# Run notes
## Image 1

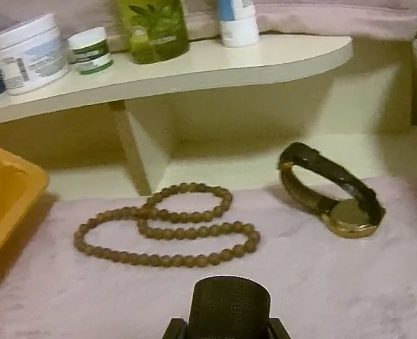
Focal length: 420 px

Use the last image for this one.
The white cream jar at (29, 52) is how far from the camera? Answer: 0.328 m from the camera.
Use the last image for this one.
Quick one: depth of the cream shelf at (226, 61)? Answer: It's 0.291 m away.
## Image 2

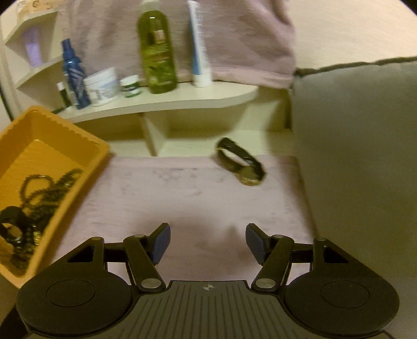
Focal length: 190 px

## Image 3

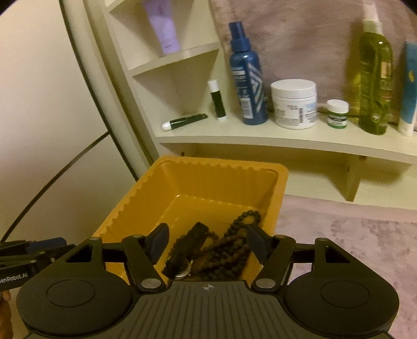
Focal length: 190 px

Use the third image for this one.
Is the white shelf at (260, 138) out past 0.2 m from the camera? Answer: Yep.
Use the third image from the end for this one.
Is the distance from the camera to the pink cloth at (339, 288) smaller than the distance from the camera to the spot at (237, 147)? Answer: Yep.
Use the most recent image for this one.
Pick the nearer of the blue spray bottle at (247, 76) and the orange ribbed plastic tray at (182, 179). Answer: Closer: the blue spray bottle
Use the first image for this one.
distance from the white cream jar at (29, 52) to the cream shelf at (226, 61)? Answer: About 0.169 m apart.
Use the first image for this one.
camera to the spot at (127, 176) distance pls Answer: 0.386 m from the camera.
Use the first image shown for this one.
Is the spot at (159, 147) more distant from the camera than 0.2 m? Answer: Yep.
